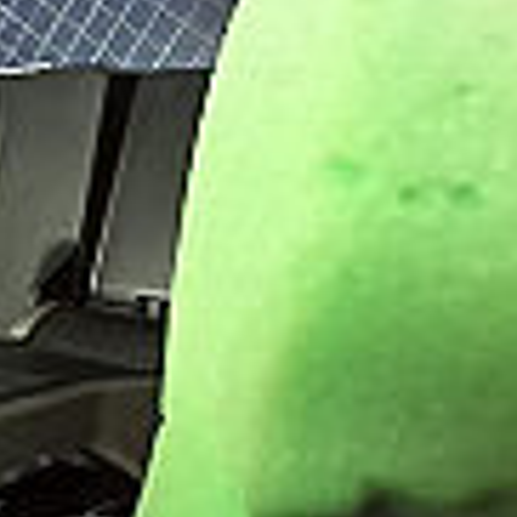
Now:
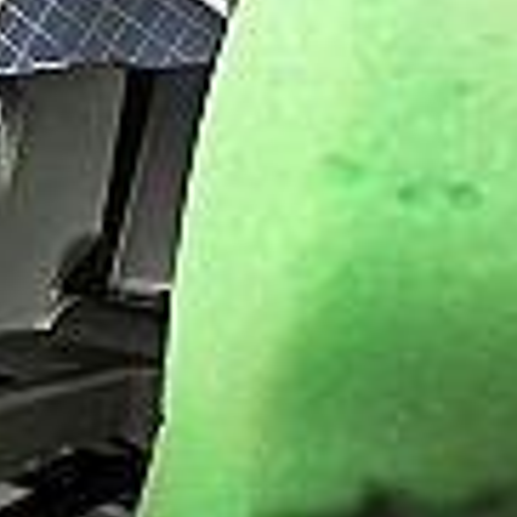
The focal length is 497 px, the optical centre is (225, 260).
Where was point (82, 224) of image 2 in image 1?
[60, 230]
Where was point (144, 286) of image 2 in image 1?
[122, 292]
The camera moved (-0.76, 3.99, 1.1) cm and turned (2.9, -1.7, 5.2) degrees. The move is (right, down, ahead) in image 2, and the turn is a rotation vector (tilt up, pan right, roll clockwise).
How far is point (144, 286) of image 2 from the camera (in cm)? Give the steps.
In image 1: (122, 292)
Lens distortion: small
Corrected for the turn = (122, 292) rotated by (-2.9, 1.7, -5.2) degrees = (141, 326)
Parallax in y = 326 - 286 = 40 px
Pixels from centre = 326 - 260 = 66 px
Depth = (focal length * move down - pixels from centre * move ahead) / parallax = (497 * 3.99 - 66 * 1.1) / 40 = (1983.03 - 72.6) / 40 = 1910.43 / 40 = 47.8 cm
